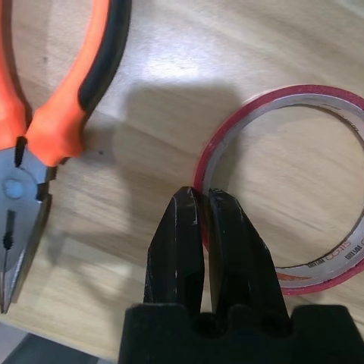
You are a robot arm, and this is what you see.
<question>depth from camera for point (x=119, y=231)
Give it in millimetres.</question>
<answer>142 millimetres</answer>
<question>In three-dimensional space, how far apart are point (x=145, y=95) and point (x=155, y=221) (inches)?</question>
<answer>2.3 inches</answer>
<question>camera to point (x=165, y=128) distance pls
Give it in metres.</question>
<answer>0.134 metres</answer>
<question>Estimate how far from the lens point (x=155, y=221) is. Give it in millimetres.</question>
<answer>142 millimetres</answer>
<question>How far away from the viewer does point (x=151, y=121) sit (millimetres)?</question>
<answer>133 millimetres</answer>
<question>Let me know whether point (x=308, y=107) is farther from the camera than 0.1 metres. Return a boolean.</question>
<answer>true</answer>
